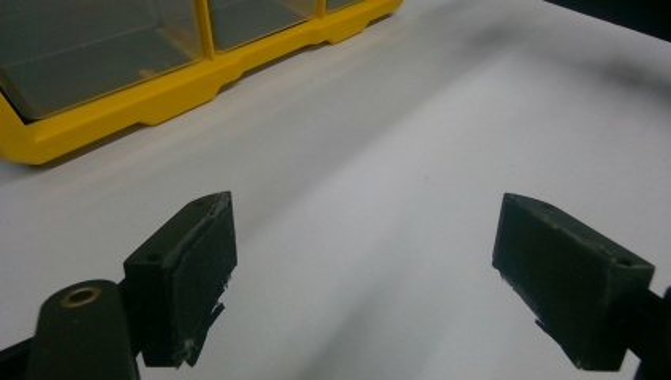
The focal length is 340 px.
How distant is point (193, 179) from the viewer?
21.3cm

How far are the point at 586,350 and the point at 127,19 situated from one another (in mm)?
256

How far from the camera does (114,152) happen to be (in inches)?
8.65

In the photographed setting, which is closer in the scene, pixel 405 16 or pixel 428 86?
pixel 428 86

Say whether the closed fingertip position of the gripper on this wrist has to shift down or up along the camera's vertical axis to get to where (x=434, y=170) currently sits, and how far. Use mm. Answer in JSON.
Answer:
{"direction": "up", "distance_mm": 22}

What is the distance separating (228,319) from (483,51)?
370 mm

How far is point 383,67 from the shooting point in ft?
1.076

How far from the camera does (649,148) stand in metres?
0.301

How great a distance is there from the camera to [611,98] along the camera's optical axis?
347 millimetres

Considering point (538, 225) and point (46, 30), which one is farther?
point (46, 30)

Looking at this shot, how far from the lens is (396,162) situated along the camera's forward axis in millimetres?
247

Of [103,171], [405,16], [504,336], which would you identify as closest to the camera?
[504,336]

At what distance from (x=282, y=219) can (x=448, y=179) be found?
0.395 ft

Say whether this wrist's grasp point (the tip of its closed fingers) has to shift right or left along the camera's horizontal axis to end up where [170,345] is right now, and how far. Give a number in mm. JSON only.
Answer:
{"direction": "left", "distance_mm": 42}

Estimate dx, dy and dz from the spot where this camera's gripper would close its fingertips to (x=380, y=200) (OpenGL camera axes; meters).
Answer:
(0.019, 0.001, -0.109)

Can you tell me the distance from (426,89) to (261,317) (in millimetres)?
243

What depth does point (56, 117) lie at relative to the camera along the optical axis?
201 mm

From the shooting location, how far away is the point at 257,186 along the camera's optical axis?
21.7 centimetres

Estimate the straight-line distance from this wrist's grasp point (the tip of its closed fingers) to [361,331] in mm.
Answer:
83

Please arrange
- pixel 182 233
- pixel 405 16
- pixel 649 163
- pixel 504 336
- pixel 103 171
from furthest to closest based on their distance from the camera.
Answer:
pixel 405 16 > pixel 649 163 > pixel 103 171 > pixel 504 336 > pixel 182 233

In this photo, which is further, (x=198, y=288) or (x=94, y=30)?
(x=94, y=30)

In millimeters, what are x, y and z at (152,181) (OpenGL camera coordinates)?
(-112, 5, -209)

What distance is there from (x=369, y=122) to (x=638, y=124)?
0.265 metres

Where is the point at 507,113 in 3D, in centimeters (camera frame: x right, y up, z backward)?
(15.3, 6.9, -30.6)

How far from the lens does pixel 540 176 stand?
0.847ft

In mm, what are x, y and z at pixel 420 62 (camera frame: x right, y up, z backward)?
(85, 128, -343)

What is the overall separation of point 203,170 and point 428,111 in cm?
18.6
